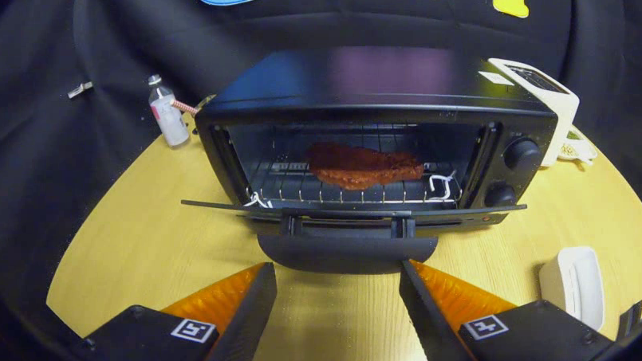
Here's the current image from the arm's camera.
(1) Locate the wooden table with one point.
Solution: (135, 247)
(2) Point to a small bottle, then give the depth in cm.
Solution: (167, 111), 45.8 centimeters
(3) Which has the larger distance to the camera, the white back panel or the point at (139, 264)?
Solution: The camera can't see the white back panel from here.
